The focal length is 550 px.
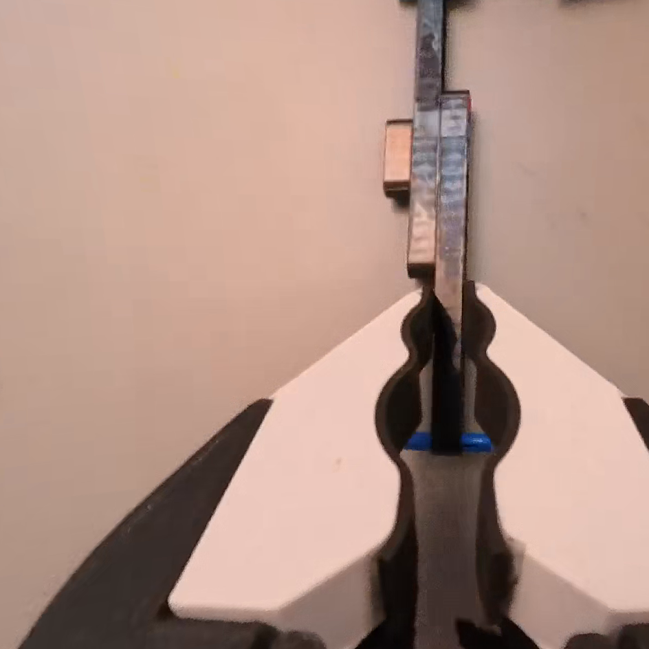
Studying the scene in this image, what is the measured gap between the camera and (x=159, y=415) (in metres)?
0.178

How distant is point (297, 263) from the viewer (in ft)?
0.567

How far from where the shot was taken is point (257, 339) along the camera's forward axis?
6.79 inches

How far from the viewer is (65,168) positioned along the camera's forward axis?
203 mm

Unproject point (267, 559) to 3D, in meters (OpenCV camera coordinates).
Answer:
(-0.006, 0.030, 0.070)

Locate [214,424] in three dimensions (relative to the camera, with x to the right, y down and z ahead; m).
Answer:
(-0.029, 0.030, 0.172)

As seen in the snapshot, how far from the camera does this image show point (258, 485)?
3.21 inches

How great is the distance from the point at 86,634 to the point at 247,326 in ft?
0.370

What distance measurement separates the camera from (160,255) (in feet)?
0.614

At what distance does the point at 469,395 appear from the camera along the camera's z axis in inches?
5.90

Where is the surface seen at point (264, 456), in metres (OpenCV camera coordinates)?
(-0.008, 0.020, 0.086)

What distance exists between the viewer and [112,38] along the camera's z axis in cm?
20.6

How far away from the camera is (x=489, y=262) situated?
0.506 ft
